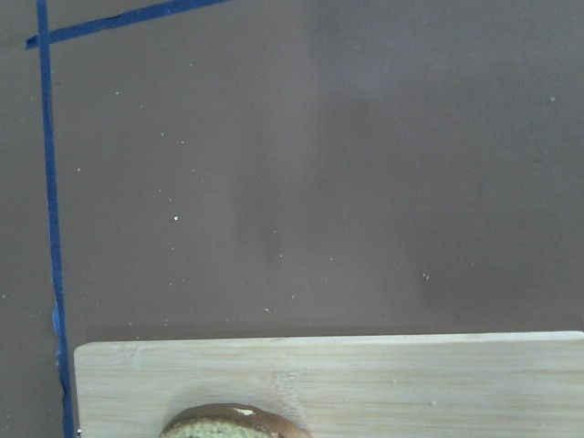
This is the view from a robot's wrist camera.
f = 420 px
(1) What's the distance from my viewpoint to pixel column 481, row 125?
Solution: Approx. 253 mm
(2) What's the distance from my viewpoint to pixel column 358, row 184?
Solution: Approx. 273 mm
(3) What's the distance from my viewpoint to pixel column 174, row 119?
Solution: Approx. 307 mm
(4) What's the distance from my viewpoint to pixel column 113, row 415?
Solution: Approx. 304 mm
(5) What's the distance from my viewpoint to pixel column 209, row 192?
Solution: Approx. 301 mm
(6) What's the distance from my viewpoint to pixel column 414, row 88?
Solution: Approx. 263 mm
